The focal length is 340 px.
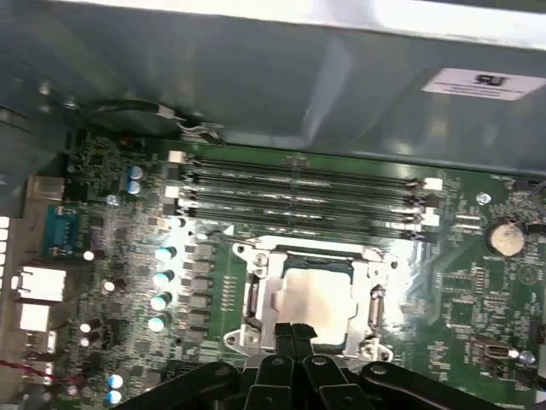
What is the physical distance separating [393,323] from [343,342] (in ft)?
0.113

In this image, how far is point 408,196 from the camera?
0.673 ft

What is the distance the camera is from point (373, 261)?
7.96 inches

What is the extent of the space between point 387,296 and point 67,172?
210 mm

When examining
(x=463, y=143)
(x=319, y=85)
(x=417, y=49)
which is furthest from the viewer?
(x=463, y=143)

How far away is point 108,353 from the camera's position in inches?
8.08

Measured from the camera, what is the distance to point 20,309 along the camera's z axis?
17.8cm

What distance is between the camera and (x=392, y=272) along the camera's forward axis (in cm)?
20.7

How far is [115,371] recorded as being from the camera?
0.201 meters

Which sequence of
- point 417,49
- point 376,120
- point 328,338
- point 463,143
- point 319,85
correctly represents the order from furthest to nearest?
1. point 328,338
2. point 463,143
3. point 376,120
4. point 319,85
5. point 417,49

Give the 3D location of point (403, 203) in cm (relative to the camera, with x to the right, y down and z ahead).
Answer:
(8.1, -0.3, 20.6)

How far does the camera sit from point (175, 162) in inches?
7.58

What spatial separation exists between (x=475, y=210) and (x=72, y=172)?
9.80 inches

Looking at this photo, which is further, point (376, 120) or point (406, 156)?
point (406, 156)

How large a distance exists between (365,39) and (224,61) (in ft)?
0.154

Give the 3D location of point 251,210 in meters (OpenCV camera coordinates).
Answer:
(-0.012, 0.001, 0.208)

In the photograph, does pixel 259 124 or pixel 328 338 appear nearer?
pixel 259 124

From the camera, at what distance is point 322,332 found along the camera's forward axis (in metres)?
0.198

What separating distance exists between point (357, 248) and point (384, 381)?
10.9 cm

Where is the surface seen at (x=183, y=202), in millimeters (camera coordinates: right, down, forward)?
(-50, -3, 196)

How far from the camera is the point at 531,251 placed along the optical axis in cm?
20.9

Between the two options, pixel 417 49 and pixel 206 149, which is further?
pixel 206 149

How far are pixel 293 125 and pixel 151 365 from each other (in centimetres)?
16.5
